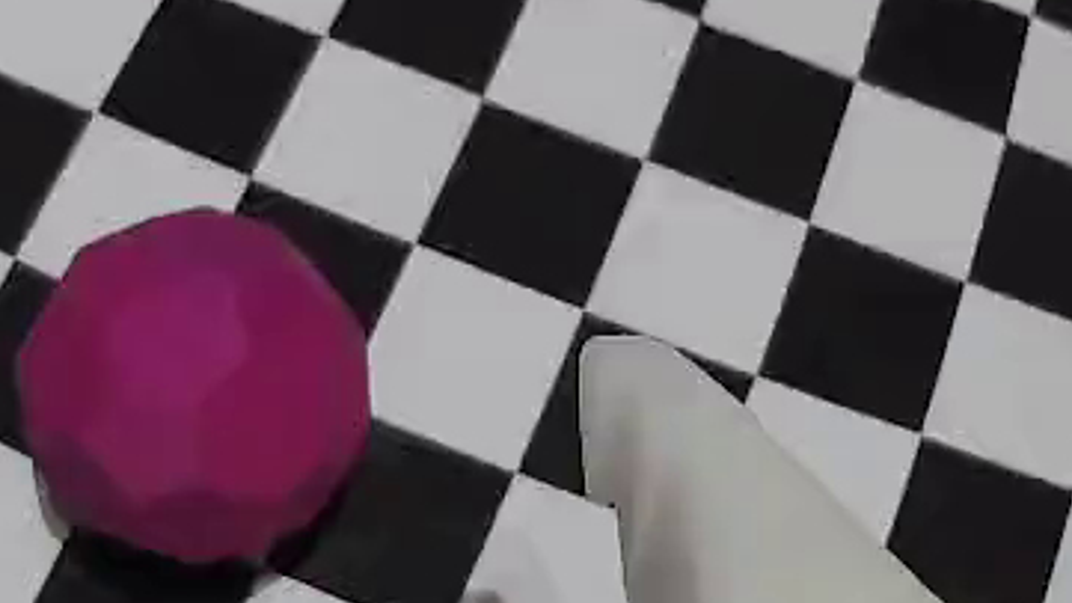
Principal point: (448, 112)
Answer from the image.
(1) What are the camera-frame x, y, z coordinates of the pink ball, in m? The axes are x right, y down, z forward.
Solution: -0.022, 0.023, 0.138
